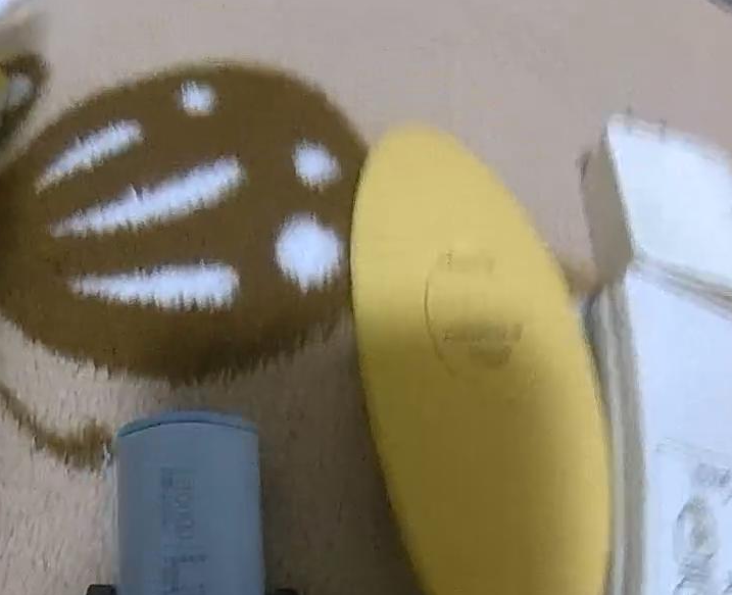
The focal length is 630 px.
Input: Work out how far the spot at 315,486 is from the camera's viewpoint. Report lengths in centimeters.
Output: 13.2 centimeters.
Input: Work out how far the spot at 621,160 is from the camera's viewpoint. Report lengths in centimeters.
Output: 16.3 centimeters.
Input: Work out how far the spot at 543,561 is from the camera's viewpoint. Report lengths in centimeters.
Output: 10.8 centimeters.
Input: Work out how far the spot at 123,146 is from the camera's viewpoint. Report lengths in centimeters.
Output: 17.7 centimeters.
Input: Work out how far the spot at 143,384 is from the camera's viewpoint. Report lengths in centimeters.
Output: 14.0 centimeters.
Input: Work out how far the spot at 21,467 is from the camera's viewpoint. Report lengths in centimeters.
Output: 12.8 centimeters.
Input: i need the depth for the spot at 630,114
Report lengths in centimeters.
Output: 20.5 centimeters.
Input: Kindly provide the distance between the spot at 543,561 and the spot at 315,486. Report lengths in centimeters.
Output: 5.2 centimeters.
